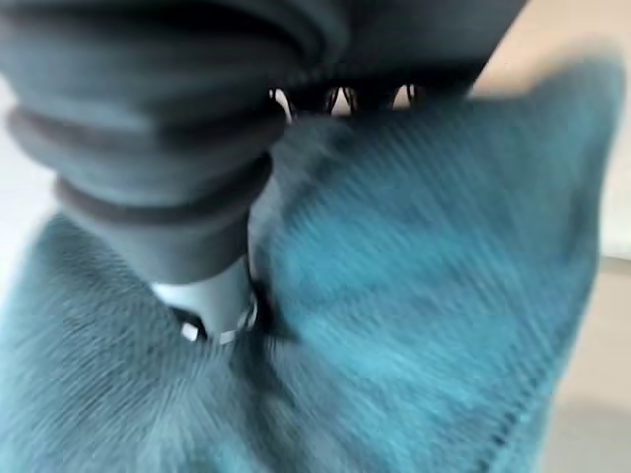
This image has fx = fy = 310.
Depth of the surface at x=415, y=252 from the viewer? No need to be exact. about 9 centimetres
From the camera, how far is the surface at x=538, y=79? No need to be exact. about 9 centimetres
how far away is the surface at x=492, y=106 from the surface at x=465, y=274
No need to be exact. about 5 centimetres
